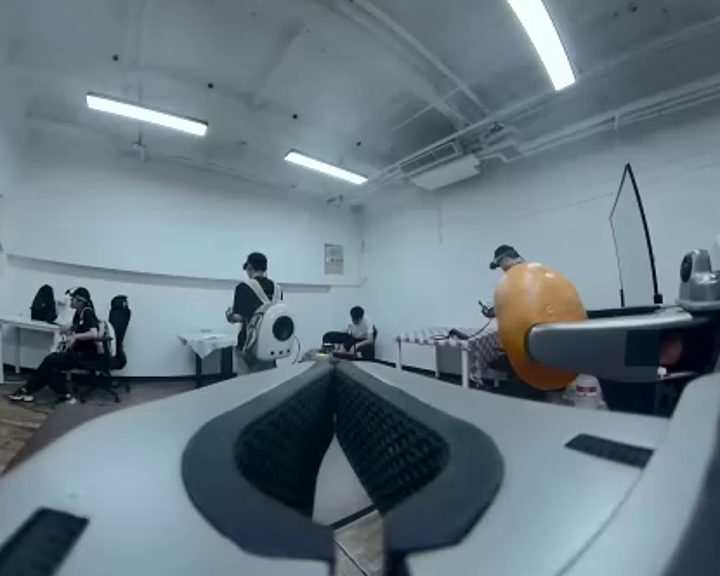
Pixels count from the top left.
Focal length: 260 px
[request] Guess how far pixel (191, 158) is from the lens. (in m)
[reply] 3.21
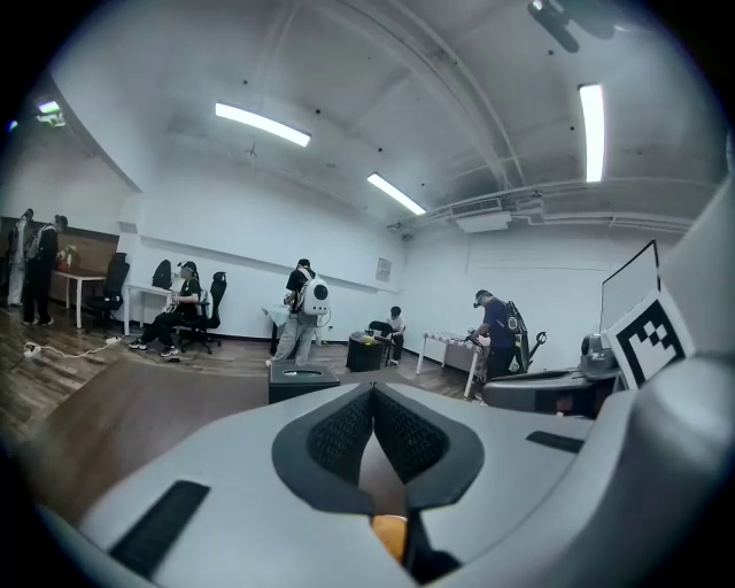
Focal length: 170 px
[request] Guess how far pixel (465, 160) is from the lens. (in m)
[reply] 2.27
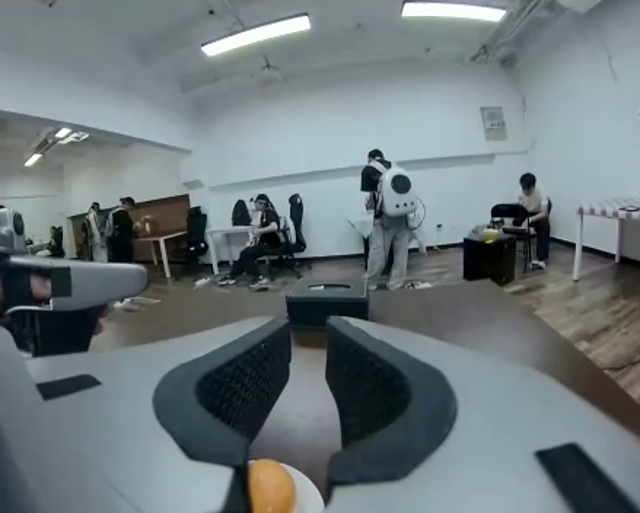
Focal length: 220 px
[request] Guess how far pixel (201, 203) is from the lens. (in m)
[reply] 3.96
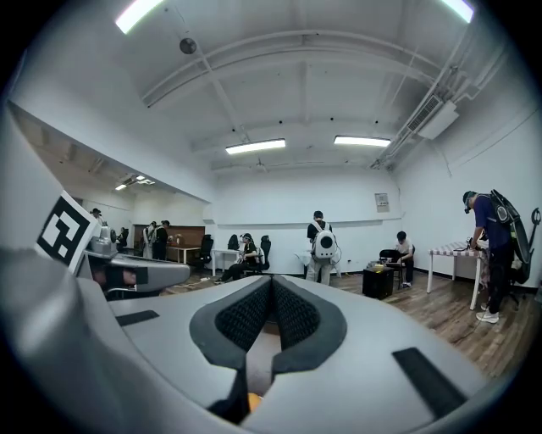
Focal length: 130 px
[request] Guess how far pixel (375, 267) is from the lens. (in m)
[reply] 1.96
